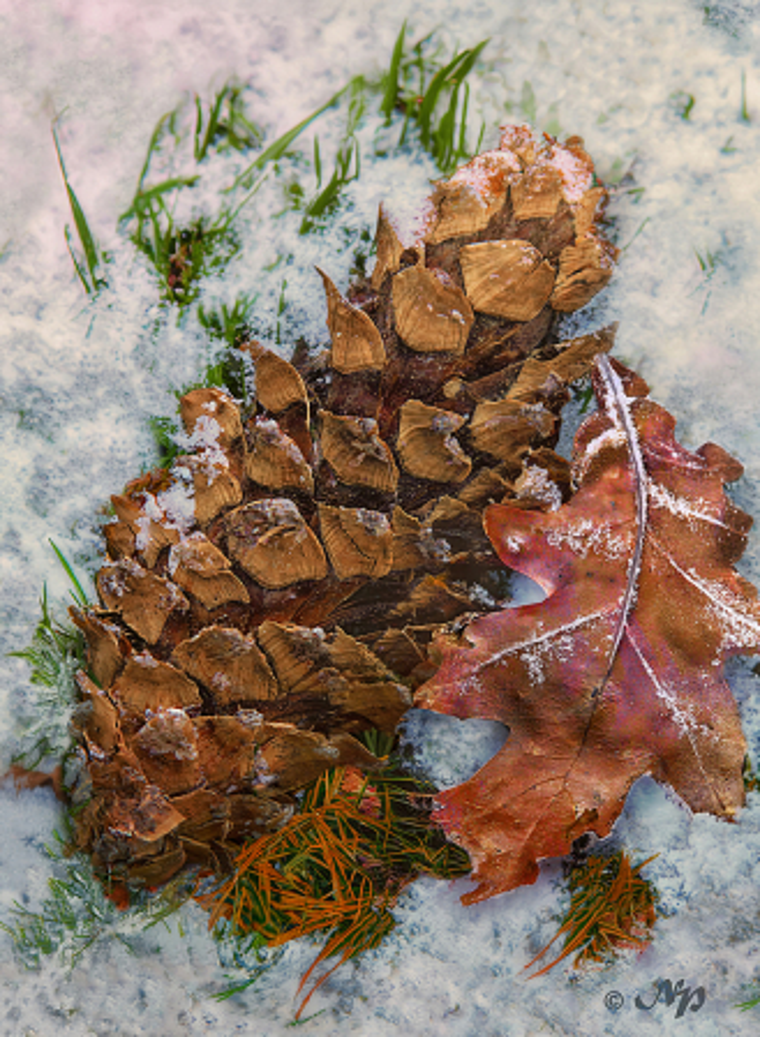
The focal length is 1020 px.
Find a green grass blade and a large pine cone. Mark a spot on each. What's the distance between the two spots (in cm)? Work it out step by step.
Green grass blade: pixel (79, 222), depth ≈ 21.4 cm
Large pine cone: pixel (331, 523), depth ≈ 16.8 cm
Offset across the image ≈ 8.3 cm
Depth offset = 21.4 − 16.8 = 4.6 cm
Distance = √(offset across the image² + depth offset²) = √(8.3² + 4.6²) = 9.5 cm
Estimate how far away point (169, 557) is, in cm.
17.1
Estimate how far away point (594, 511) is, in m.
0.187
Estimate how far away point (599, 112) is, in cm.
22.0
